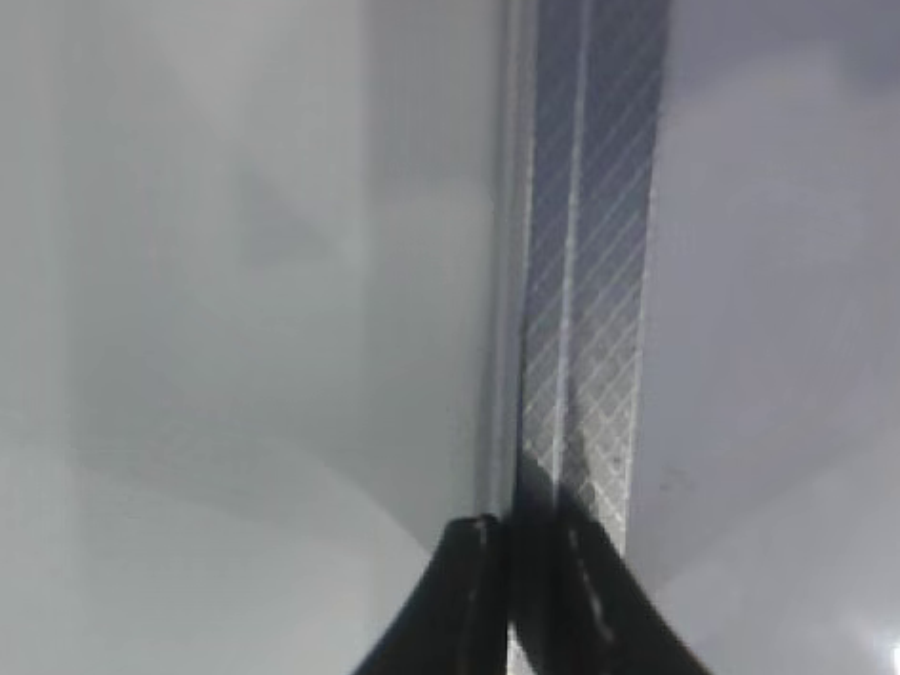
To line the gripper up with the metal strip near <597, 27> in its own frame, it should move 0.3 inches to the right and 2.8 inches up.
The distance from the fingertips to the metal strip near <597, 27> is 2.9 inches.
